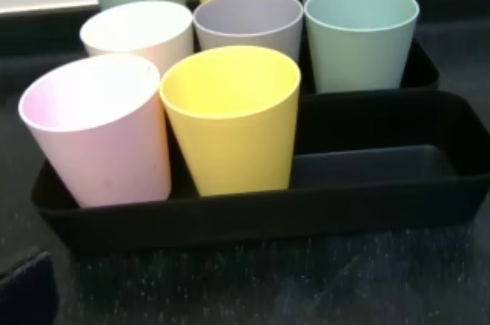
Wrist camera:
Operator: Suppose the picture is shown in a mirror. Does the black tray at 397,155 then appear on the left?
(a) yes
(b) no
Robot: (a)
Operator: When the black tray at 397,155 is dragged toward the photo's centre, which side of it leads, left or right?
(a) left
(b) right
Robot: (a)
Operator: If the robot finishes with the pink cup at 89,109 and moves on to the yellow cup at 231,88, is its sideways motion in the image to the left or right?
(a) left
(b) right
Robot: (b)
Operator: Leave the leftmost of the two items and take the other. Which one gets taken, the pink cup at 89,109 or the yellow cup at 231,88?
(a) the pink cup
(b) the yellow cup
Robot: (b)
